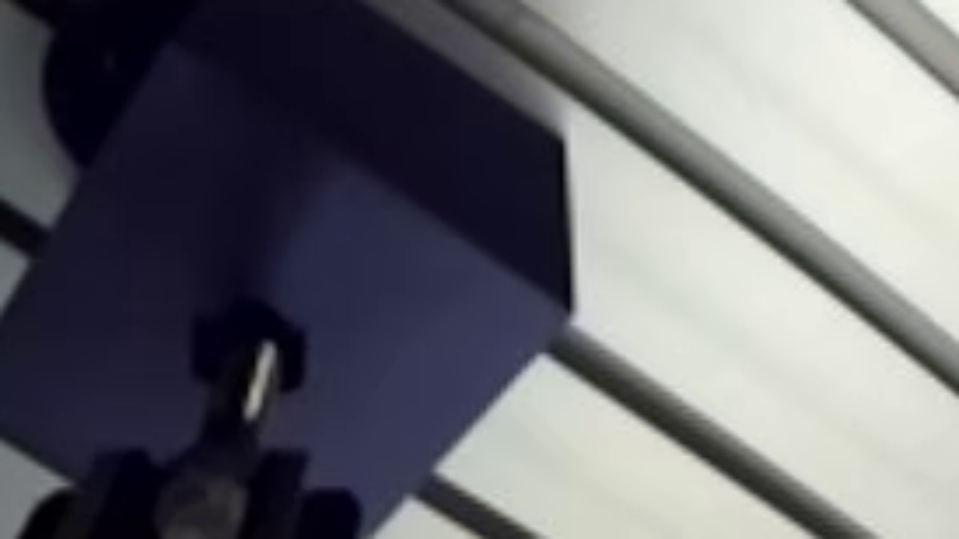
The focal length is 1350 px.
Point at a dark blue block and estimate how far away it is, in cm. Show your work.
Pixel: (323, 183)
Opposite edges: (82, 179), (549, 341)
Span in pixels = √((549 − 82)² + (341 − 179)²) = 494 px
Physical span ≈ 7.7 cm
Depth = focal length × physical span / span in pixels = 1350 × 7.7 / 494 = 21.0 cm
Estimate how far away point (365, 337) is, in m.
0.21
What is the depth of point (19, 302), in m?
0.21
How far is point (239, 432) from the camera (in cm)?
18.9
